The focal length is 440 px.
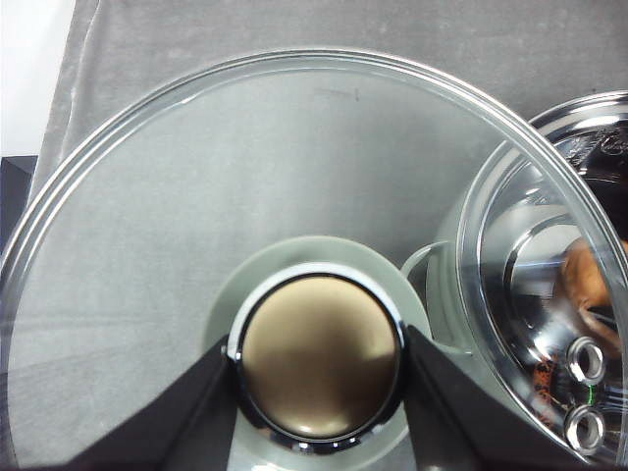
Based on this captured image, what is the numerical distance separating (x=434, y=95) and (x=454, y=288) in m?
0.14

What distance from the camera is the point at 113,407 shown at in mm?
412

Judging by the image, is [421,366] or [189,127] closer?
[421,366]

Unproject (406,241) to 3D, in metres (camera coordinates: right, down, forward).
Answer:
(0.077, 0.007, 0.427)

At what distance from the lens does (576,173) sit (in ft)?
0.58

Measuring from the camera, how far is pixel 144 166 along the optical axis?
1.602 ft

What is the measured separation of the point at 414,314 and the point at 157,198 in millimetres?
403

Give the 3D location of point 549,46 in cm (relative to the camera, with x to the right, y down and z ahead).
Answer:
(23.5, -19.9, 47.3)

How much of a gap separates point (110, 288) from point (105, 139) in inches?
12.71

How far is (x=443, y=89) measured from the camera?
7.23 inches

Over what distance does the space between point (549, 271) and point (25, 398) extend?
1.607 ft

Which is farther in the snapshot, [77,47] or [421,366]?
[77,47]

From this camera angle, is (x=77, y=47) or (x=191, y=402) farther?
(x=77, y=47)

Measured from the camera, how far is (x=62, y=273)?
459 millimetres

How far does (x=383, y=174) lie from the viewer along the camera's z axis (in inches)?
17.82

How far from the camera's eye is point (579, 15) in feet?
1.58

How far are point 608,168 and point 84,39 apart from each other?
0.59 m

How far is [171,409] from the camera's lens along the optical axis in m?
0.08

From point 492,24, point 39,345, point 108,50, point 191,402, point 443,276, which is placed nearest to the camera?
point 191,402

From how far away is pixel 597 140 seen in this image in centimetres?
32.0

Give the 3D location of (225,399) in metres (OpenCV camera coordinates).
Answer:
(-0.024, 0.039, 0.105)

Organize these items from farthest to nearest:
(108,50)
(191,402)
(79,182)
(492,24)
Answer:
(108,50) > (492,24) > (79,182) > (191,402)

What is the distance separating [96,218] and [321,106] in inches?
10.55
